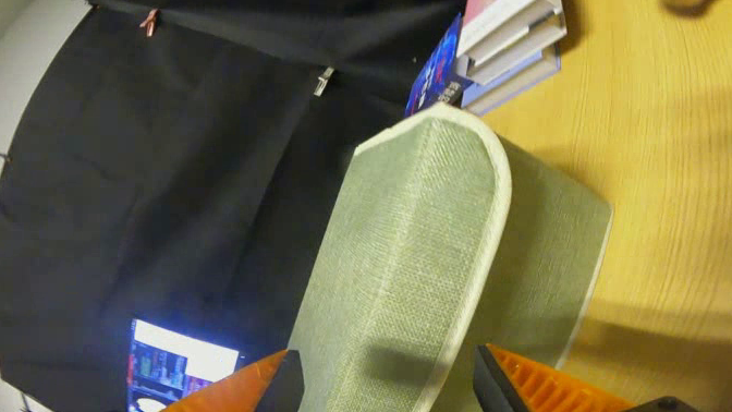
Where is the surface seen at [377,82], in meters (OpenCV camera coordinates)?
(0.032, -0.450, 1.075)

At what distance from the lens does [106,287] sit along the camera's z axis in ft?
3.063

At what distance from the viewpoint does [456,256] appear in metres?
0.183

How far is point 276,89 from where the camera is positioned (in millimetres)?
1081

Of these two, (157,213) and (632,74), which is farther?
(157,213)

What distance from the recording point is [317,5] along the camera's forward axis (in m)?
0.836

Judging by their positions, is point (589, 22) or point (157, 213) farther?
point (157, 213)

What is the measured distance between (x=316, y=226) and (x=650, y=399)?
3.294ft

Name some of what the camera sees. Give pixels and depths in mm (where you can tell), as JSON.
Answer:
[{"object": "wooden table", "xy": [706, 164]}, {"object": "green box", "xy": [434, 273], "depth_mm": 182}]

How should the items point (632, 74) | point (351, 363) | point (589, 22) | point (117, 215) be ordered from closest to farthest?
point (351, 363) → point (632, 74) → point (589, 22) → point (117, 215)

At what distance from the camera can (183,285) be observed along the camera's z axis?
3.252ft

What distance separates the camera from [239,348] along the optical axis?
3.298 ft

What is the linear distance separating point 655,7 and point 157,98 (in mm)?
1277

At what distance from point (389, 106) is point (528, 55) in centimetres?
80.3

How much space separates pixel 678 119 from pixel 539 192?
0.138 m

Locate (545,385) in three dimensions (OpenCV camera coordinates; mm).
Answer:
(61, 72, 98)

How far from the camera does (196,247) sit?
3.309 feet

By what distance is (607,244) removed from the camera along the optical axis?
22.9 cm
